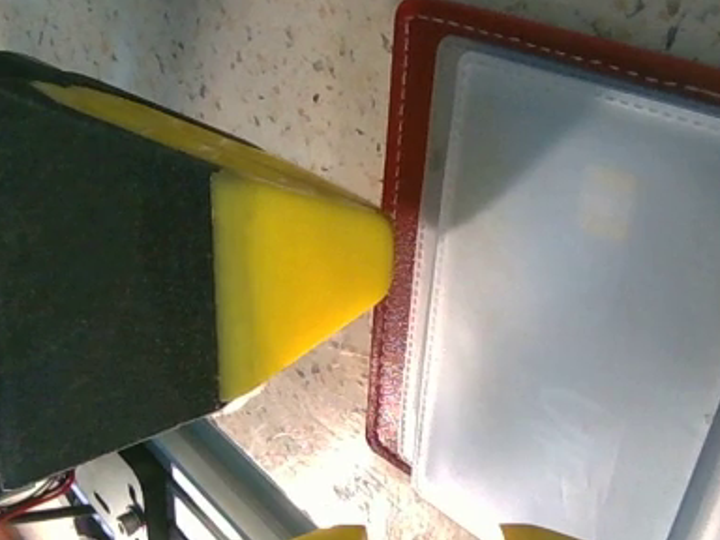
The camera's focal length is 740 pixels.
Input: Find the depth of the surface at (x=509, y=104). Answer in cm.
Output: Somewhere near 11.2 centimeters.
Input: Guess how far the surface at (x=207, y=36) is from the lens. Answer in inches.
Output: Maybe 7.3 inches.
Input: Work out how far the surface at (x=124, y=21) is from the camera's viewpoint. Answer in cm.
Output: The camera is 21.5 centimeters from the surface at (x=124, y=21).
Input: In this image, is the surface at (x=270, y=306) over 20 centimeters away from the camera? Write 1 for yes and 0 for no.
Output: 0
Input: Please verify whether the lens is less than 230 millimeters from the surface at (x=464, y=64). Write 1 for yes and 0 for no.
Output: 1
